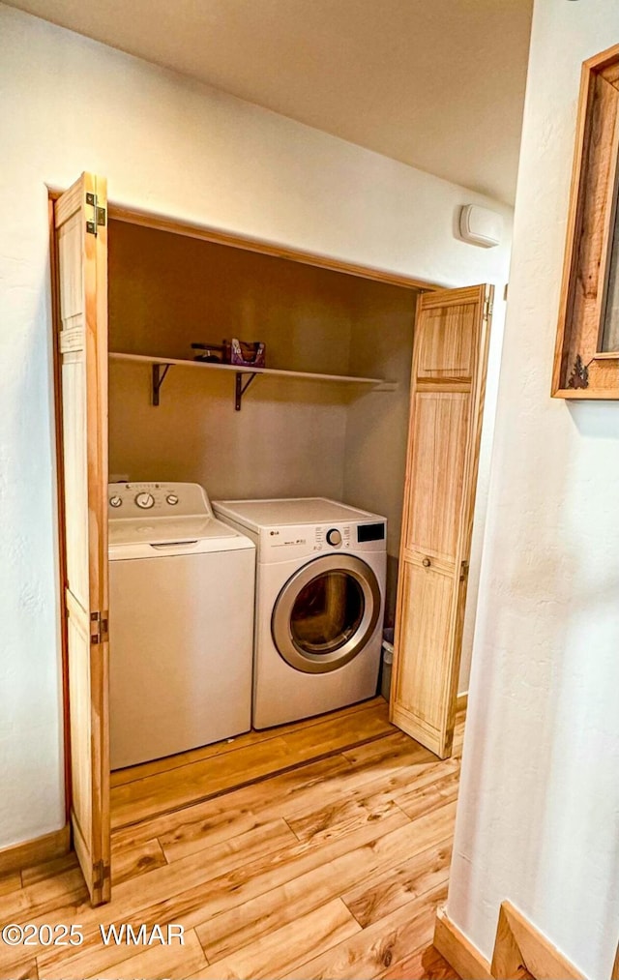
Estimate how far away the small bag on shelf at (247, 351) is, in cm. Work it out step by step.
Edges: (223, 349), (265, 354)
Real size ≈ 20.8 cm
Apparent size = √((265 - 223)² + (354 - 349)²) = 42 px
Focal length ≈ 540 px
Distance = focal length × real size / apparent size = 540 × 20.8 / 42 = 267.4 cm
